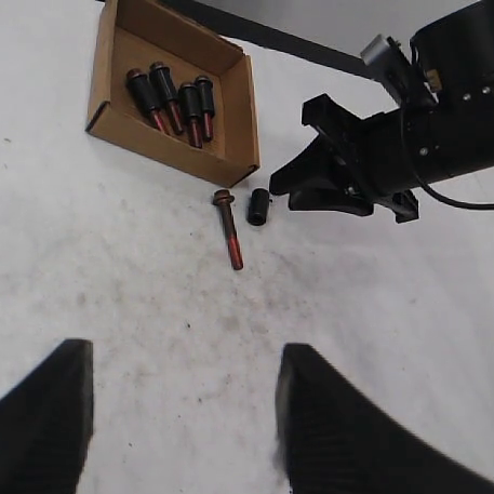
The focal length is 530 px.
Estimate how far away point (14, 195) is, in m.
0.379
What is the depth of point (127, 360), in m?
0.365
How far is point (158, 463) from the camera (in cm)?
34.4
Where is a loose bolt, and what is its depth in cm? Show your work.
Pixel: (229, 227)
Edge pixels: (221, 189), (233, 268)
Size in pixels = sqrt((233 - 221)^2 + (268 - 189)^2) = 80 px
Real size ≈ 7.2 cm
Distance = focal length * real size / size in pixels = 530 * 7.2 / 80 = 47.7 cm
